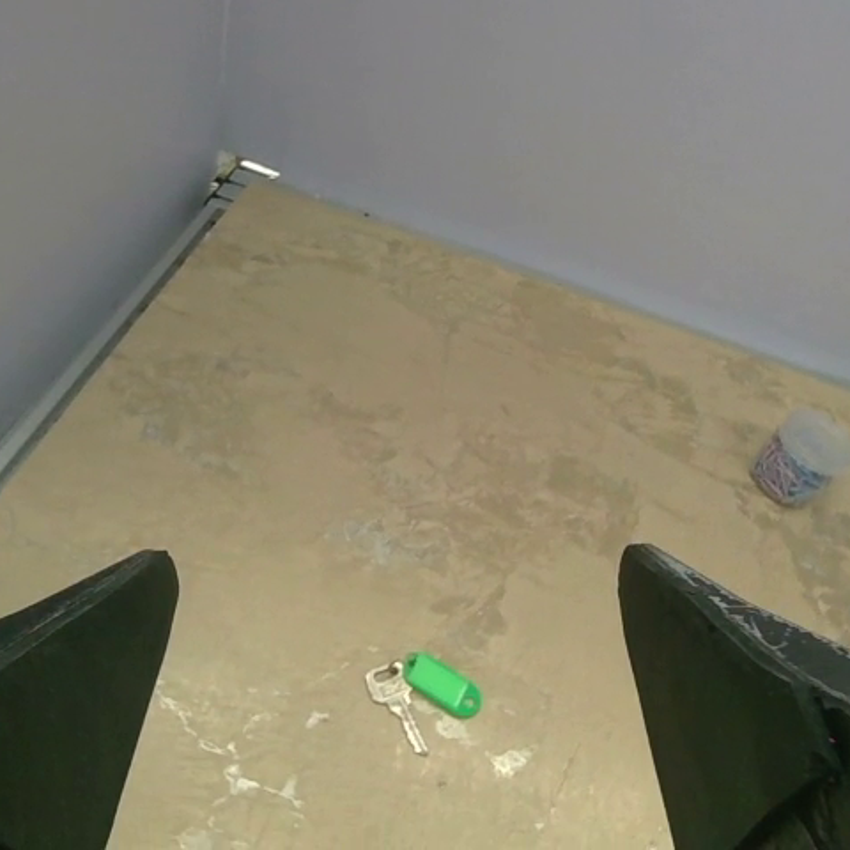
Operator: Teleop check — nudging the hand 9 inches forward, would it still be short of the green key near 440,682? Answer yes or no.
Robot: no
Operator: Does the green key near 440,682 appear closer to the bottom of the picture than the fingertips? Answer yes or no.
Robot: yes
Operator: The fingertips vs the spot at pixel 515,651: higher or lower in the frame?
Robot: higher
